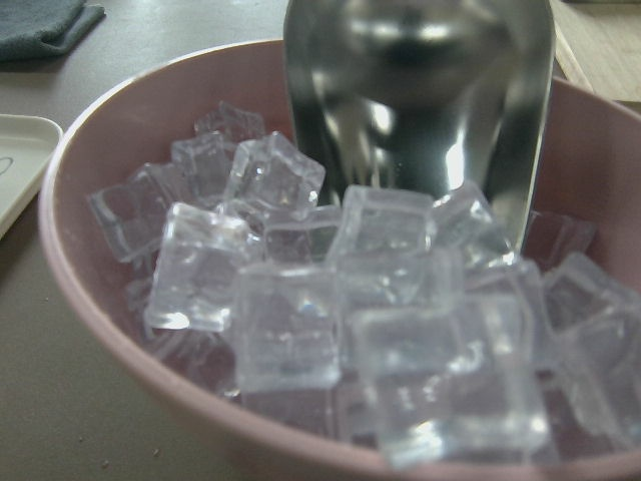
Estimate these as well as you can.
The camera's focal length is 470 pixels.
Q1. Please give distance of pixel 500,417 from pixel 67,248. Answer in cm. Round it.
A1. 10 centimetres

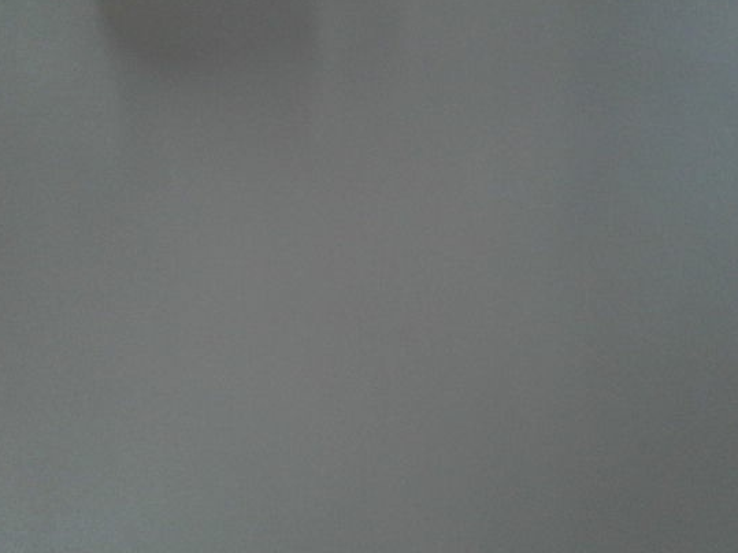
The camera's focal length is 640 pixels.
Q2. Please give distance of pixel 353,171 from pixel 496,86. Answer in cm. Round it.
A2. 9 centimetres

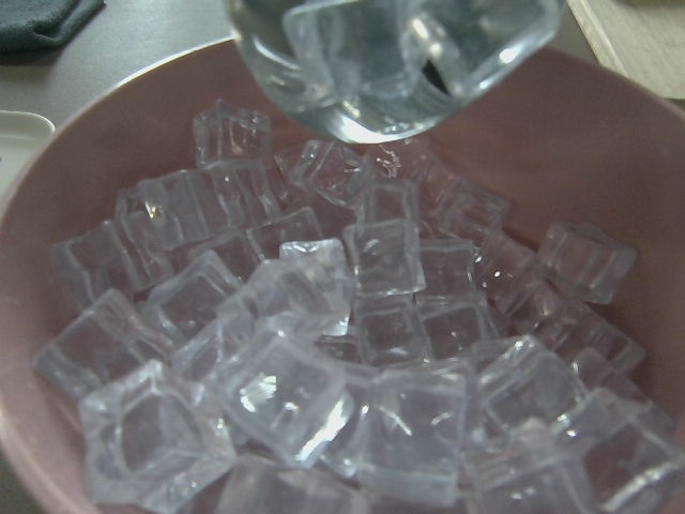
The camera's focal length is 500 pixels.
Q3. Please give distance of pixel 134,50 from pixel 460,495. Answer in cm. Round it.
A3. 39 centimetres

